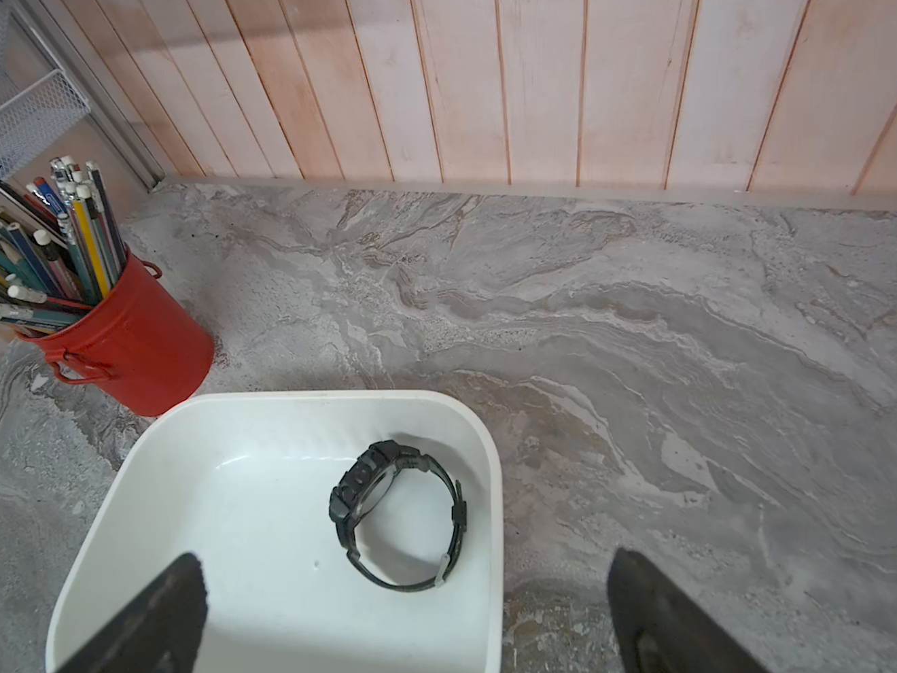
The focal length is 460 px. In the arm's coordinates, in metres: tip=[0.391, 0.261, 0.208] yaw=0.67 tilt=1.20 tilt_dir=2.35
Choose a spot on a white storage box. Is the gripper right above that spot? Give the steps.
White storage box: at (327, 652)
Where the gripper would land: (499, 666)
Gap right in the image: about -0.106 m
Gap up in the image: about 0.015 m
Image right, in the arm's axes = (cos(yaw), sin(yaw)) = (cos(0.67), sin(0.67)) = (0.784, 0.621)
Image up, in the arm's axes = (-sin(yaw), cos(yaw)) = (-0.621, 0.784)
Move = gap right * image right + gap up * image up = -0.106 * (0.784, 0.621) + 0.015 * (-0.621, 0.784) = (-0.092, -0.054) m
New position = tip + move = (0.391, 0.261) + (-0.092, -0.054) = (0.299, 0.207) m
Length of the move = sqrt((-0.092)^2 + (-0.054)^2) = 0.107 m
Lined up (within 0.02 m)? 0.107 >= 0.02, so no
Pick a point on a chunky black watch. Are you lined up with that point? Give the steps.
Chunky black watch: at (359, 491)
Where the gripper would land: (499, 666)
Gap right in the image: about -0.075 m
Gap up in the image: about 0.082 m
Image right, in the arm's axes = (cos(yaw), sin(yaw)) = (cos(0.67), sin(0.67)) = (0.784, 0.621)
Image up, in the arm's axes = (-sin(yaw), cos(yaw)) = (-0.621, 0.784)
Move = gap right * image right + gap up * image up = -0.075 * (0.784, 0.621) + 0.082 * (-0.621, 0.784) = (-0.110, 0.018) m
New position = tip + move = (0.391, 0.261) + (-0.110, 0.018) = (0.281, 0.279) m
Length of the move = sqrt((-0.110)^2 + 0.018^2) = 0.111 m
Lined up (within 0.02 m)? 0.111 >= 0.02, so no
